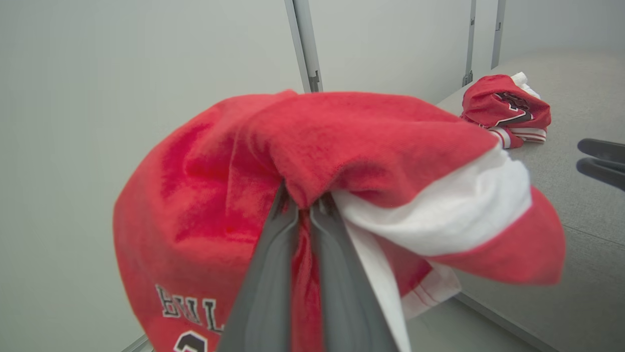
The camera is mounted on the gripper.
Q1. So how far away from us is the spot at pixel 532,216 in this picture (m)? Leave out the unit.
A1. 0.083

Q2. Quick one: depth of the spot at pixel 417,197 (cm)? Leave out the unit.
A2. 8.0

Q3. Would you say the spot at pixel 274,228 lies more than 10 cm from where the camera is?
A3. nope

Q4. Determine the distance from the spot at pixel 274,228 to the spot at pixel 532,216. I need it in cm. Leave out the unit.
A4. 8.8

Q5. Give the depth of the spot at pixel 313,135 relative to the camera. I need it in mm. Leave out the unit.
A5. 82

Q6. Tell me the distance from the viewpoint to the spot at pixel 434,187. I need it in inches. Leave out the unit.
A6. 3.2

